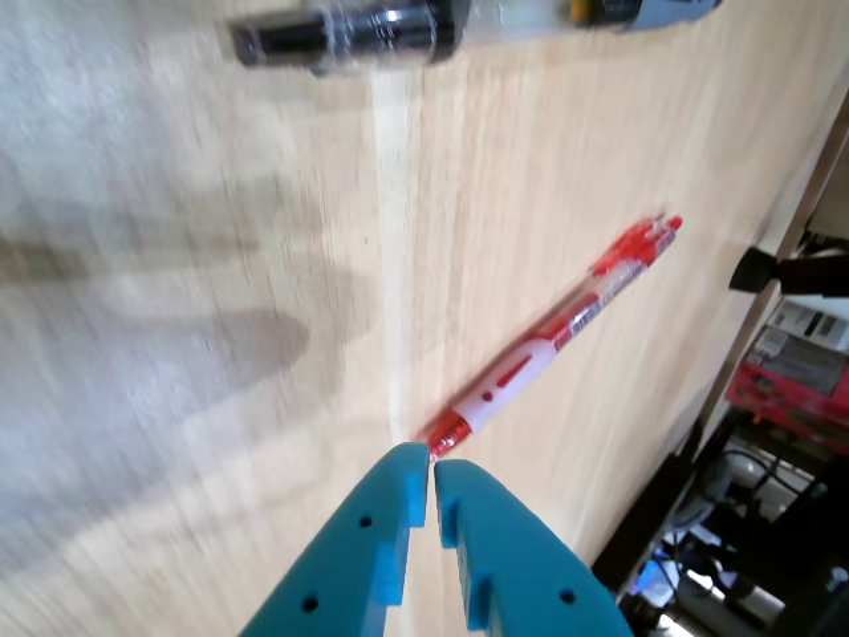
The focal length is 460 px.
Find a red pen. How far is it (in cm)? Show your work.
Position in the image: (556, 328)
Edge pixels: (539, 321), (563, 346)
Size in the image = √((563 − 539)² + (346 − 321)²) = 35 px
True size ≈ 1.9 cm
Depth = focal length × true size ÷ size in the image = 460 × 1.9 ÷ 35 = 25.0 cm
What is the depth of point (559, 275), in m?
0.24
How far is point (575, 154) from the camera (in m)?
0.20
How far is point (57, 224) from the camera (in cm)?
9.8
